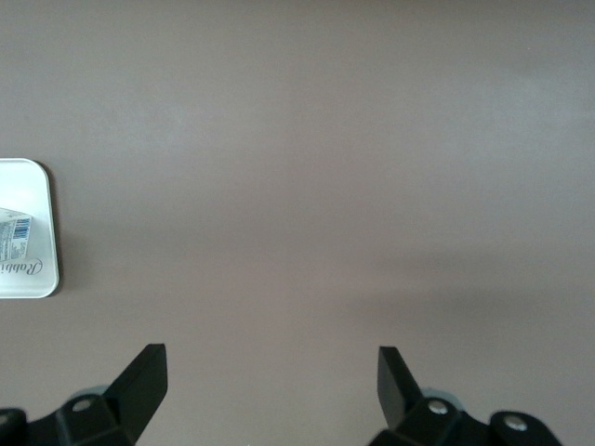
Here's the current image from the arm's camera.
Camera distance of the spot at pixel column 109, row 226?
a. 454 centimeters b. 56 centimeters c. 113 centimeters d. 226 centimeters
b
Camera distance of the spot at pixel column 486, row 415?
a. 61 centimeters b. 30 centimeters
a
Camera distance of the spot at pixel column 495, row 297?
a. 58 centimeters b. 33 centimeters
a
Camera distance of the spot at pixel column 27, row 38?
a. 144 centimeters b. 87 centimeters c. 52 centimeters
c
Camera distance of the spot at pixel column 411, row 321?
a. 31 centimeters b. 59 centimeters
b
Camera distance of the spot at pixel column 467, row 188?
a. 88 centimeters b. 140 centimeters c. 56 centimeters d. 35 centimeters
c
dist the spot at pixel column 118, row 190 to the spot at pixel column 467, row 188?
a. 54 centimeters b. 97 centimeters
a
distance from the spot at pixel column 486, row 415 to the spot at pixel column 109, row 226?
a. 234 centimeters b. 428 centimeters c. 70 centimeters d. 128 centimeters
c
